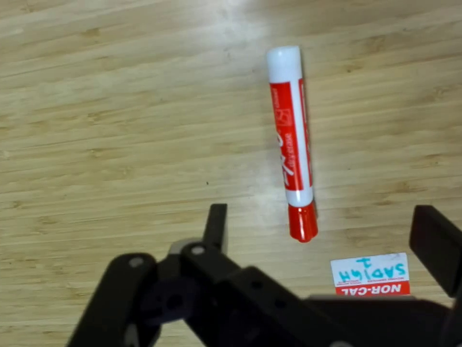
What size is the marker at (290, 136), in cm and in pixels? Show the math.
Actual size ~ 12.2 cm
Opposite edges: (282, 46), (301, 241)
Size in pixels = sqrt((301 - 282)**2 + (241 - 46)**2) = 196 px
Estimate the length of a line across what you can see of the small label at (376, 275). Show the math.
Actual size ~ 5.3 cm
Opposite edges: (333, 280), (408, 273)
Size in pixels = sqrt((408 - 333)**2 + (280 - 273)**2) = 75 px
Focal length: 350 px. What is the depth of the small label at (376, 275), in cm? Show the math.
Depth = focal length * actual size / size in pixels = 350 * 5.3 / 75 = 24.7 cm
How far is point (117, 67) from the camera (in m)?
0.218
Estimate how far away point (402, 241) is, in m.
0.241
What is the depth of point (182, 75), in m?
0.214
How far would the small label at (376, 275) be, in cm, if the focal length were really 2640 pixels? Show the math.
Depth = focal length * actual size / size in pixels = 2640 * 5.3 / 75 = 186.6 cm
